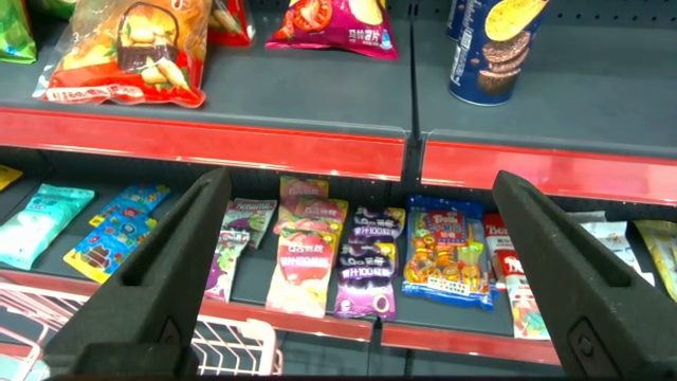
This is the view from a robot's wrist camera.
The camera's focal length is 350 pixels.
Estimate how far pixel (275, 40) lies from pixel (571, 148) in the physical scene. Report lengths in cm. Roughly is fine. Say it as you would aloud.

thirty-seven centimetres

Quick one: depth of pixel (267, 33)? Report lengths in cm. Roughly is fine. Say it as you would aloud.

forty-nine centimetres

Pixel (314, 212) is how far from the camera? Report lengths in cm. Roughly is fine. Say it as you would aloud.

seventy-four centimetres

